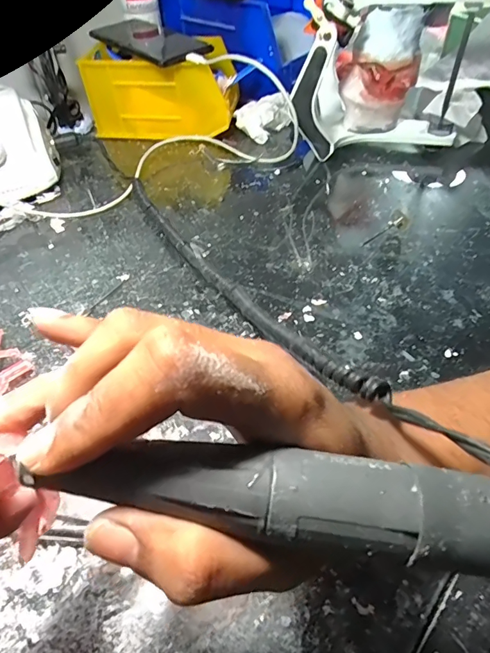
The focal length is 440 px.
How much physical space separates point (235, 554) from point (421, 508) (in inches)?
2.01

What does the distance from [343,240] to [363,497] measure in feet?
1.015

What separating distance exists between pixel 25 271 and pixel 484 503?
14.93 inches

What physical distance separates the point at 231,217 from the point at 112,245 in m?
0.117

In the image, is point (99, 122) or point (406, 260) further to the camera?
point (99, 122)

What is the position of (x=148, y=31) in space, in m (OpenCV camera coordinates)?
(-0.130, -0.396, 0.585)

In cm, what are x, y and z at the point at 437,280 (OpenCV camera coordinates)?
(15.7, -3.7, 35.6)

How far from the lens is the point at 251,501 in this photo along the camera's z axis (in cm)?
11.5

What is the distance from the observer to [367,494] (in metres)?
0.117

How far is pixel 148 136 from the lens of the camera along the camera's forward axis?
55.2 centimetres

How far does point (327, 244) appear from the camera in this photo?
0.392 m

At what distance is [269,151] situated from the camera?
1.744 ft

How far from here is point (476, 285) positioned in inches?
13.80

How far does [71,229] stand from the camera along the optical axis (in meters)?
0.421

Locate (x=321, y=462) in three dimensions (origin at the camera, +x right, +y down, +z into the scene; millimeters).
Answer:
(21, 38, 122)

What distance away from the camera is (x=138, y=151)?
532 mm

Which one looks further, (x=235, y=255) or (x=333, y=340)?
(x=235, y=255)

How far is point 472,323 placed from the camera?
324mm

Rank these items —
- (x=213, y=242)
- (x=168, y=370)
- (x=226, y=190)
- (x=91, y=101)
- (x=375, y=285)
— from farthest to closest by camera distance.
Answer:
(x=91, y=101), (x=226, y=190), (x=213, y=242), (x=375, y=285), (x=168, y=370)

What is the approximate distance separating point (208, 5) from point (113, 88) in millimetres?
188

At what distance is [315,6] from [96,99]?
275mm

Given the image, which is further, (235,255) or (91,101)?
(91,101)

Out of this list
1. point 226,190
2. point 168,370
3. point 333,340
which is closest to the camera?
point 168,370
